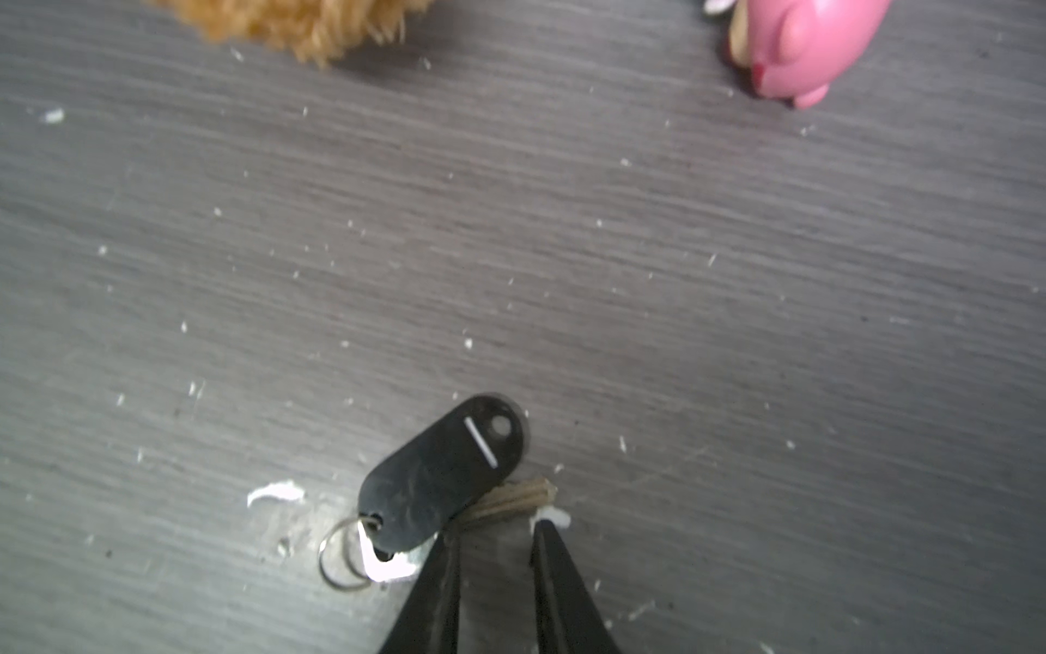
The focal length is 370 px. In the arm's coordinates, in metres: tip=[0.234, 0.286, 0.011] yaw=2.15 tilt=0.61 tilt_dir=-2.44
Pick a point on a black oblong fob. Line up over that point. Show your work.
Black oblong fob: at (466, 453)
Where the gripper would land: (497, 532)
Offset right in the image ≈ -0.008 m
Offset up in the image ≈ 0.019 m
Image right, in the arm's axes = (cos(yaw), sin(yaw)) = (cos(2.15), sin(2.15)) = (-0.547, 0.837)
Image up, in the arm's axes = (-sin(yaw), cos(yaw)) = (-0.837, -0.547)
Move = offset right × image right + offset up × image up = -0.008 × (-0.547, 0.837) + 0.019 × (-0.837, -0.547) = (-0.012, -0.017) m
Target = tip + move = (0.234, 0.286) + (-0.012, -0.017) = (0.222, 0.269) m
Distance to move = √((-0.012)² + (-0.017)²) = 0.021 m
Lined up to begin with (within 0.02 m)? 0.021 ≥ 0.02, so no
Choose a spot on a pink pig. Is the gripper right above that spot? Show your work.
Pink pig: at (797, 42)
Where the gripper would land: (497, 532)
Offset right in the image ≈ 0.074 m
Offset up in the image ≈ 0.112 m
Image right, in the arm's axes = (cos(yaw), sin(yaw)) = (cos(2.15), sin(2.15)) = (-0.547, 0.837)
Image up, in the arm's axes = (-sin(yaw), cos(yaw)) = (-0.837, -0.547)
Move = offset right × image right + offset up × image up = 0.074 × (-0.547, 0.837) + 0.112 × (-0.837, -0.547) = (-0.134, 0.001) m
Target = tip + move = (0.234, 0.286) + (-0.134, 0.001) = (0.100, 0.287) m
Distance to move = √((-0.134)² + 0.001²) = 0.134 m
Lined up (within 0.02 m)? 0.134 ≥ 0.02, so no
